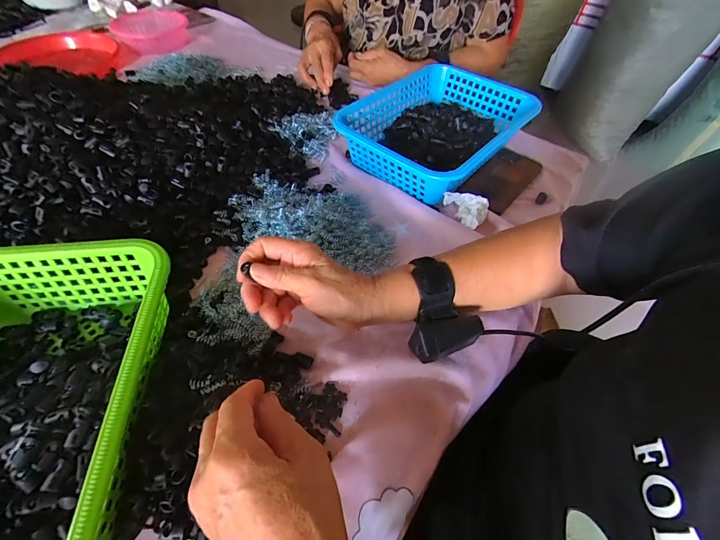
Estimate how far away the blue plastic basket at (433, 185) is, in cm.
53.8
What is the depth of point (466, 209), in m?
0.455
